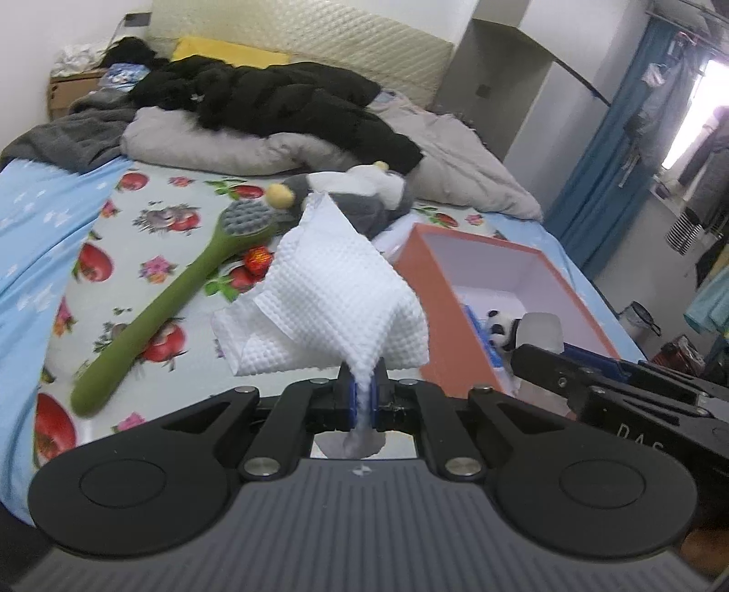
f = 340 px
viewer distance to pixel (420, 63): 178 centimeters.
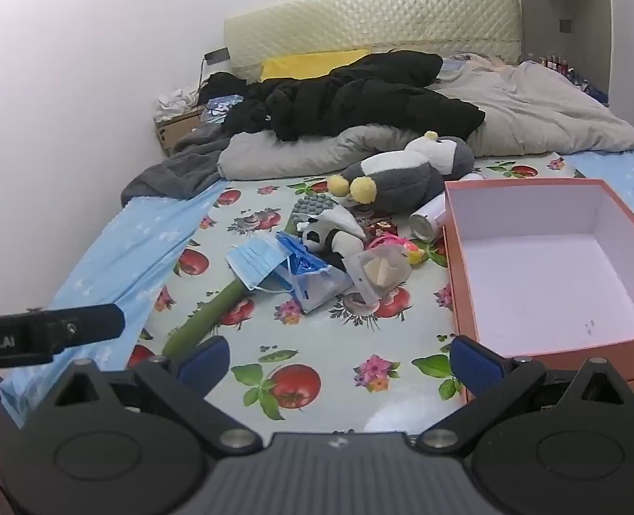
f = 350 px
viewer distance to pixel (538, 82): 98 centimeters.
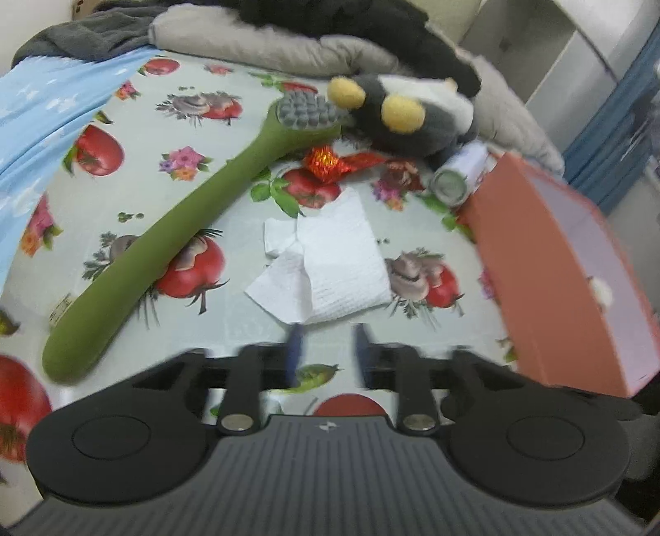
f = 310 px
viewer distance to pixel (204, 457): 5 centimeters.
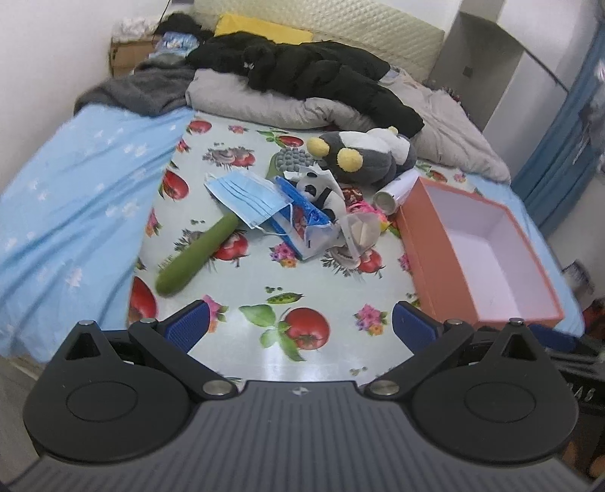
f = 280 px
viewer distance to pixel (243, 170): 58 centimeters.
